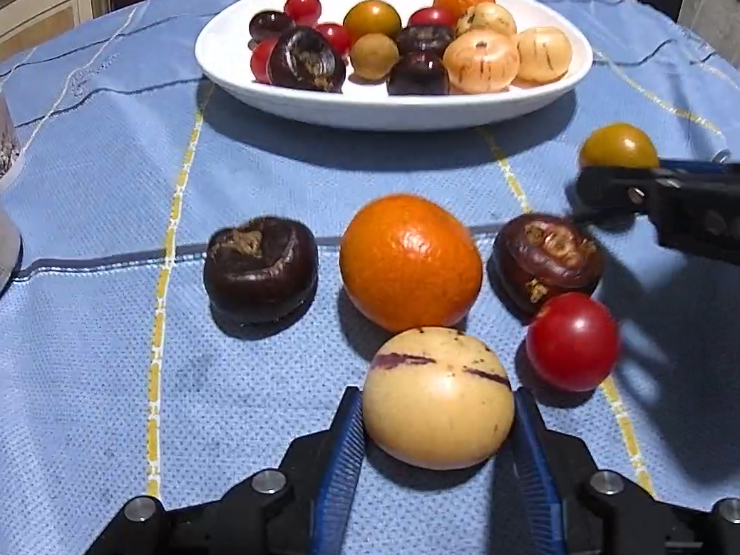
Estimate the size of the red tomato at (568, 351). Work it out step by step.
Physical size ~ 3.1 cm
Edges: (550, 388), (594, 299)
Apparent size = sqrt((594 - 550)**2 + (388 - 299)**2) = 99 px
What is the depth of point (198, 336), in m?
0.139
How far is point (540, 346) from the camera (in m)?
0.129
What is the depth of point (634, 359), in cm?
15.2
